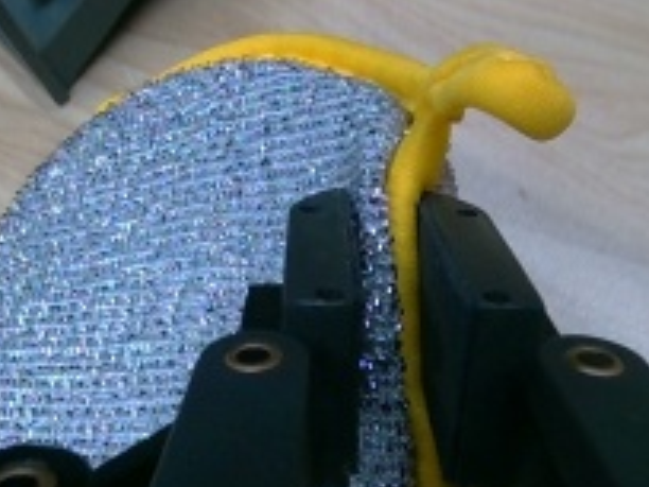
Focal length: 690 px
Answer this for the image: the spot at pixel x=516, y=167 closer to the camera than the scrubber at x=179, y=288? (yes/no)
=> no
